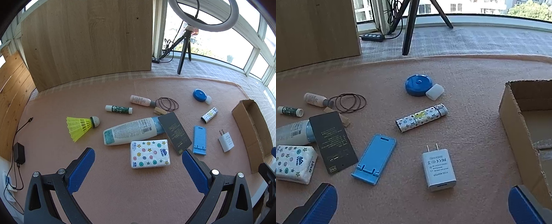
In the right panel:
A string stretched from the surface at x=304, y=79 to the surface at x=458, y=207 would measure 43.5 cm.
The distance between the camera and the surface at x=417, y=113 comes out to 32.1 cm.
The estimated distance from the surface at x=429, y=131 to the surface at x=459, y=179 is 8.8 cm.
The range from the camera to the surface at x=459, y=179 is 25.1 cm.
